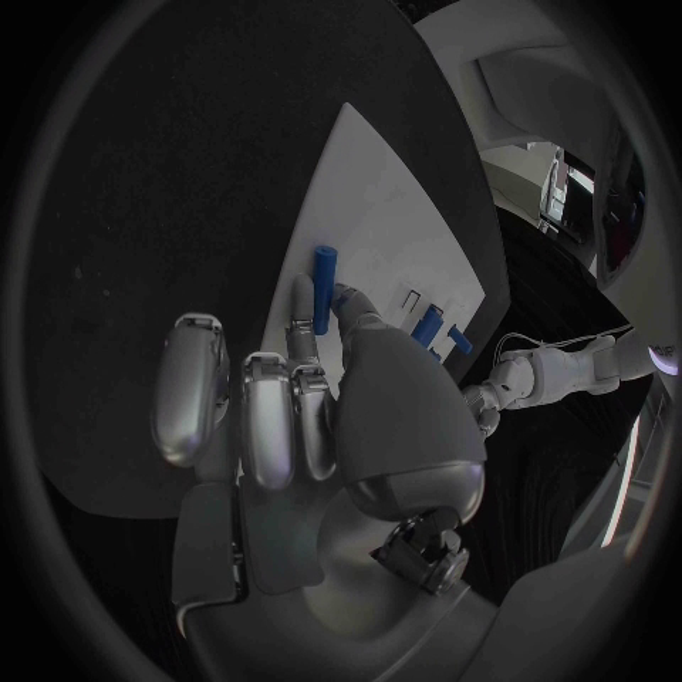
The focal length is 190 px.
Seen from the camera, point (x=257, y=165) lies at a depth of 0.081 m.
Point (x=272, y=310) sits 0.129 m from the camera.
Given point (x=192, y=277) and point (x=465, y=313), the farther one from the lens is point (x=465, y=313).
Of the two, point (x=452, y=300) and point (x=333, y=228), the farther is point (x=452, y=300).
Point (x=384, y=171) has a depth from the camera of 0.110 m.
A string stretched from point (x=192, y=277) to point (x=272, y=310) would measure 0.056 m.
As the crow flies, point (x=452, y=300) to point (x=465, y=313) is 0.084 m.
